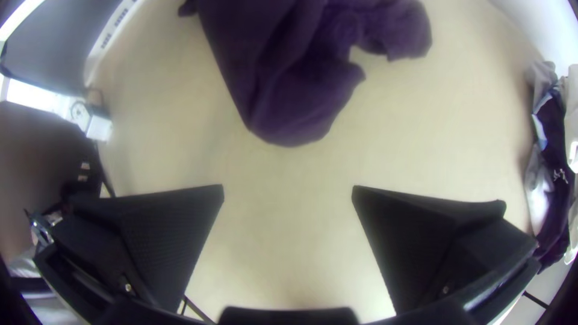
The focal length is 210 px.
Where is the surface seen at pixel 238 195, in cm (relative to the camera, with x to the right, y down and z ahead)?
(-6.2, 7.1, 24.1)

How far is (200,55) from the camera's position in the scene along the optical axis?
0.299 metres

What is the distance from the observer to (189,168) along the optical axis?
26.6 cm

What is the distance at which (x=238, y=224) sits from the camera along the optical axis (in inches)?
9.22

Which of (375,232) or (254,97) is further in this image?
(254,97)

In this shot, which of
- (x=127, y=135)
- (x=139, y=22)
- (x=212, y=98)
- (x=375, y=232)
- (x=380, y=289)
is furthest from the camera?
(x=139, y=22)

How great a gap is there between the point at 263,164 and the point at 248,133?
43mm

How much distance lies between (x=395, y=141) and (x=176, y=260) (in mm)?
222

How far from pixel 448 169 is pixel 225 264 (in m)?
0.303

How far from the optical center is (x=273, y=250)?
0.716 ft

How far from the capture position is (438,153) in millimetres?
192

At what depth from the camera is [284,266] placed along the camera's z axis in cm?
21.2

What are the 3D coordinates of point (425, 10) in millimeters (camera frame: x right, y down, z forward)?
(209, -196, 220)

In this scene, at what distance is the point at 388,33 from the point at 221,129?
0.794 ft

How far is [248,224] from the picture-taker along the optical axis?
0.231 meters

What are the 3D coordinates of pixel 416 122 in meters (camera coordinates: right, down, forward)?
(0.145, -0.018, 0.204)

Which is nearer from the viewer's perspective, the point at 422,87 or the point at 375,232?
the point at 375,232

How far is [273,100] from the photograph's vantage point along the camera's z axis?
0.778ft

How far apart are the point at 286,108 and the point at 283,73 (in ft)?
0.142

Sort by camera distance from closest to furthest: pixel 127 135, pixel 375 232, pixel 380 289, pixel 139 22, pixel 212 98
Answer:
1. pixel 375 232
2. pixel 380 289
3. pixel 212 98
4. pixel 127 135
5. pixel 139 22

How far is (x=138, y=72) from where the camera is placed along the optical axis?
0.347m

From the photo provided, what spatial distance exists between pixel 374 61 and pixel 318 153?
133mm

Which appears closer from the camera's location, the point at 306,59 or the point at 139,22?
the point at 306,59
